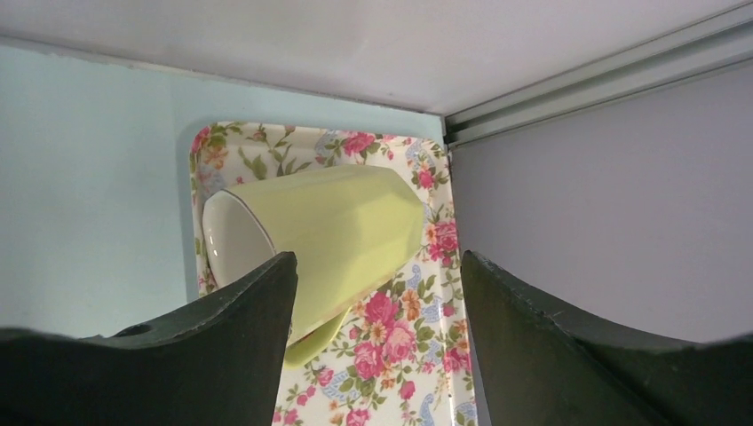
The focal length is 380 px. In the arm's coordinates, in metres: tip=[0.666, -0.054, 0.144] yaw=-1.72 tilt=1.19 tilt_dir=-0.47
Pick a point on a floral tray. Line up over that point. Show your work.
Floral tray: at (388, 377)
Where the gripper would land: (331, 263)
Offset right in the image ≈ 0.103 m
Offset up in the image ≈ -0.079 m
Image right, in the arm's axes = (cos(yaw), sin(yaw)) = (cos(-1.72), sin(-1.72)) = (-0.149, -0.989)
Image up, in the arm's axes = (-sin(yaw), cos(yaw)) = (0.989, -0.149)
Move = offset right * image right + offset up * image up = 0.103 * (-0.149, -0.989) + (-0.079) * (0.989, -0.149) = (-0.093, -0.090) m
Target = tip + move = (0.666, -0.054) + (-0.093, -0.090) = (0.573, -0.144) m
Length of the move = sqrt((-0.093)^2 + (-0.090)^2) = 0.129 m
Lined up before the move (within 0.02 m)? 0.129 >= 0.02, so no
